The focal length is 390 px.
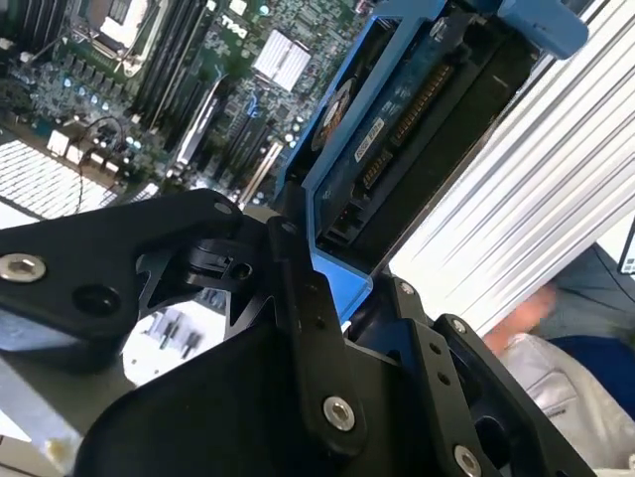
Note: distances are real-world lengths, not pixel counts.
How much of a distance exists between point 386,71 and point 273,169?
0.326 metres

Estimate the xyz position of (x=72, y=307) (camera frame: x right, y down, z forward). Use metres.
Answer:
(-0.040, 0.011, 0.063)

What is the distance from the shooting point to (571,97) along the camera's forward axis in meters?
0.419

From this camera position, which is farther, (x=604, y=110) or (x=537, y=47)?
(x=604, y=110)

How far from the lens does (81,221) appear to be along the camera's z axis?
0.079 metres

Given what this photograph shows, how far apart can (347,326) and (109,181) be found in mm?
404

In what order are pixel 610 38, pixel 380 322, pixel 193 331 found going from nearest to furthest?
pixel 380 322
pixel 610 38
pixel 193 331

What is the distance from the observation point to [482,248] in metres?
0.516

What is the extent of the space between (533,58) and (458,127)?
0.086 ft

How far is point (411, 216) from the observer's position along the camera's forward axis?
12.3 cm

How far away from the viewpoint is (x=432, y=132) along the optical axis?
0.113 metres

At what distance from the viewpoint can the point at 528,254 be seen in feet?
1.700

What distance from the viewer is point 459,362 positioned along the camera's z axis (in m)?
0.107

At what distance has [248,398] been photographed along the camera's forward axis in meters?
0.068

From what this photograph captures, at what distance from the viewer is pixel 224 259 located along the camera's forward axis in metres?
0.104

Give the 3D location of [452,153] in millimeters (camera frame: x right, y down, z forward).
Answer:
(40, -25, 115)

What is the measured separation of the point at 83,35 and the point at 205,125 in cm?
16.4

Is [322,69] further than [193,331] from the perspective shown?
No

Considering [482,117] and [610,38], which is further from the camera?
[610,38]

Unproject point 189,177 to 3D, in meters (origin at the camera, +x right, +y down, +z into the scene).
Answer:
(-0.150, -0.071, 0.458)

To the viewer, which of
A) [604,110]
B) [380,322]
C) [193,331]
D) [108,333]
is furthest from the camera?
[193,331]

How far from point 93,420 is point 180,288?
42 mm

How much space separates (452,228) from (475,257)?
58 mm
